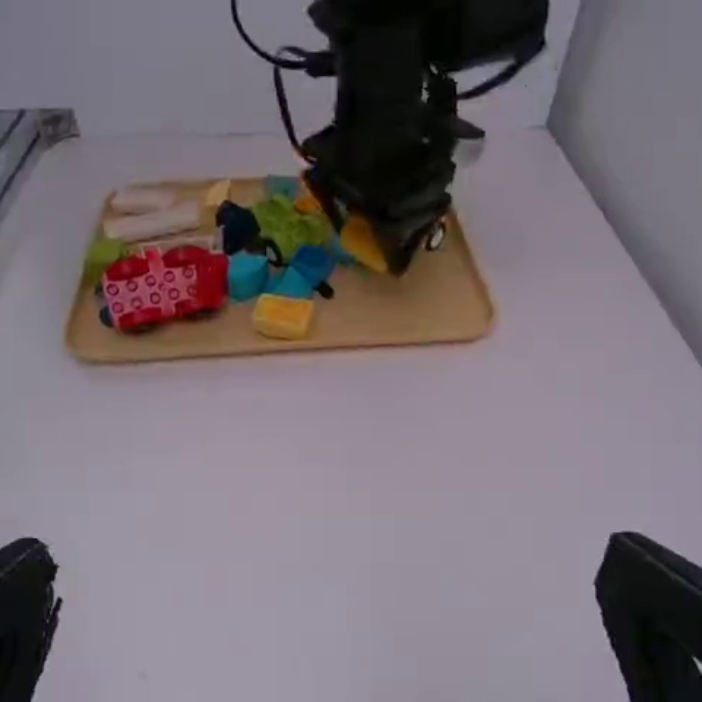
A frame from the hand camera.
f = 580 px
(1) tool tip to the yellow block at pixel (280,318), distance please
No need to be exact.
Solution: That's about 40cm.
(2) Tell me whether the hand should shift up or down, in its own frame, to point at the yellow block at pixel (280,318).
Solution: The gripper should go down.
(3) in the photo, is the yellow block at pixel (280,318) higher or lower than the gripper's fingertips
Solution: In the photo, the yellow block at pixel (280,318) appears higher than the gripper's fingertips.
